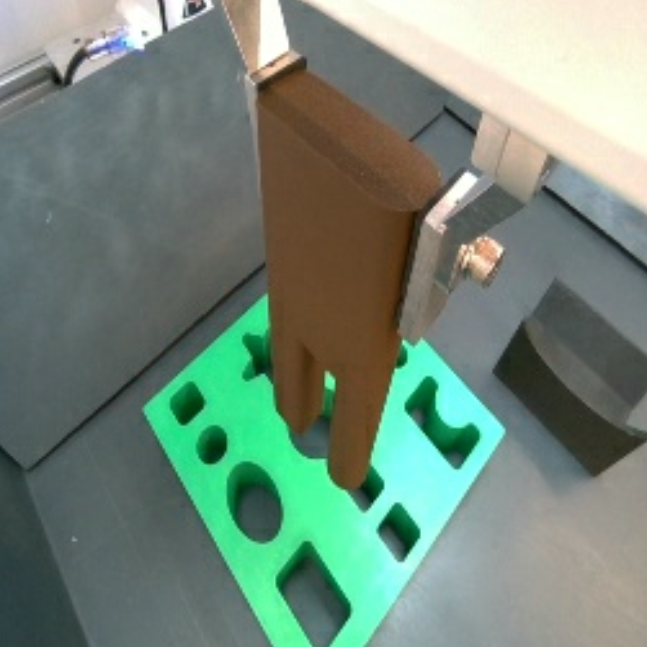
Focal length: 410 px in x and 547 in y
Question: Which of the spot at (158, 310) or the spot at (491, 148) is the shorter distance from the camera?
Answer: the spot at (491, 148)

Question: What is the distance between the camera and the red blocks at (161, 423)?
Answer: I'd need a view that shows the red blocks, and this one doesn't.

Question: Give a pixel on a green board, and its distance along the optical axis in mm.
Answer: (253, 444), 352 millimeters

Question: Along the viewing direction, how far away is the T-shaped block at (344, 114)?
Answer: I can't find the T-shaped block in this picture.

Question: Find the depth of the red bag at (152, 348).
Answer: I can't spot any red bag.

